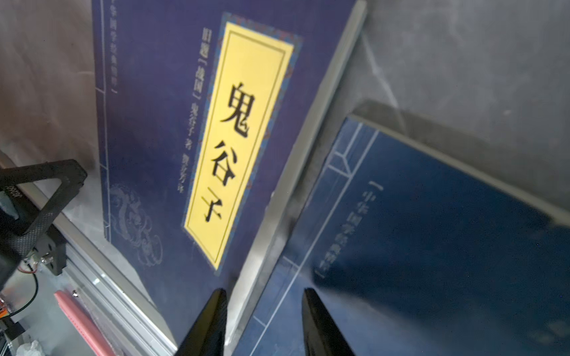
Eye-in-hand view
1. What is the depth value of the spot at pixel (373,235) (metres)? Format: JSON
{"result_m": 0.089}
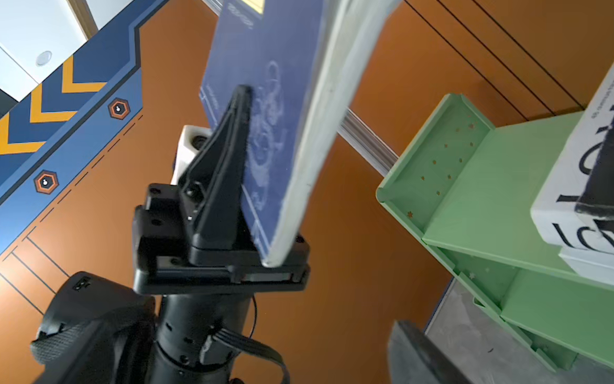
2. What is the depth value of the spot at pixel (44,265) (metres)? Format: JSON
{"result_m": 0.633}
